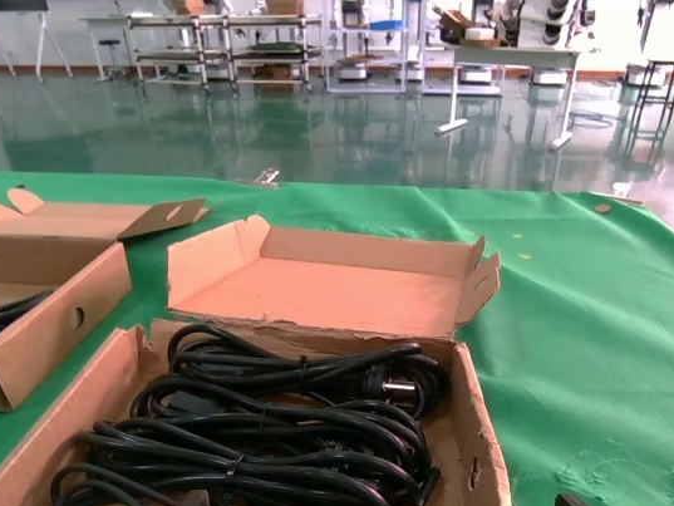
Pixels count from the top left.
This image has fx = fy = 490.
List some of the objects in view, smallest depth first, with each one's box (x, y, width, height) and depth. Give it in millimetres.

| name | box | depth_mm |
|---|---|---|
| white table | [436, 46, 144, 105] | 2648 |
| brown cardboard box | [441, 10, 36, 29] | 2850 |
| metal shelf rack | [418, 0, 88, 97] | 4252 |
| metal shelf rack | [128, 15, 103, 79] | 4503 |
| metal shelf rack | [323, 0, 86, 94] | 4569 |
| brown cardboard box | [255, 65, 45, 27] | 4635 |
| white table | [80, 15, 53, 67] | 4762 |

